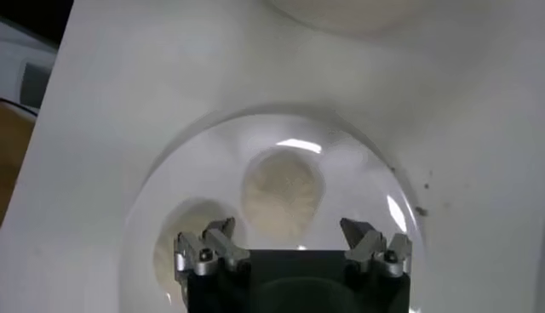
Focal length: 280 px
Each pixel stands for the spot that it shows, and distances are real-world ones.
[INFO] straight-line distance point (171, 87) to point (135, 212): 14 centimetres
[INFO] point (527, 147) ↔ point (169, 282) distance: 43 centimetres
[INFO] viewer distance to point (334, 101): 32 centimetres
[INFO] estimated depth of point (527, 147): 33 centimetres
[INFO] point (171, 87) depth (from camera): 31 centimetres
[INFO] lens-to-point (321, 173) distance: 31 centimetres
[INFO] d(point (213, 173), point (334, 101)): 16 centimetres
